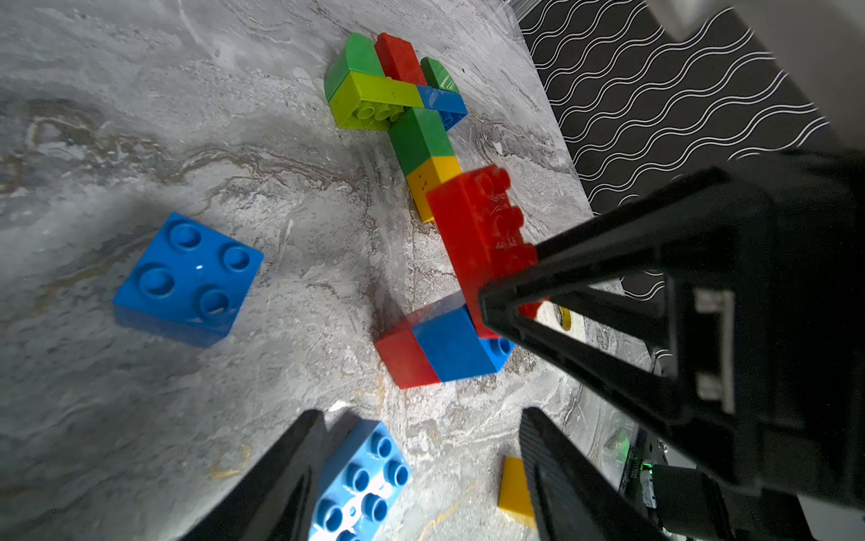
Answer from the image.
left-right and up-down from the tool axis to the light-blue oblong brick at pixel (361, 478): left 1.2 inches; down 2.3 inches
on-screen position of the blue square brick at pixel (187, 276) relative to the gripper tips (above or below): above
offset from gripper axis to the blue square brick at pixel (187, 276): left 3.1 inches; up 1.5 inches
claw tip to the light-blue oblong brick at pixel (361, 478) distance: 2.7 inches
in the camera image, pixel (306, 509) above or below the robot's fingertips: below
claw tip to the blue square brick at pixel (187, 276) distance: 3.6 inches
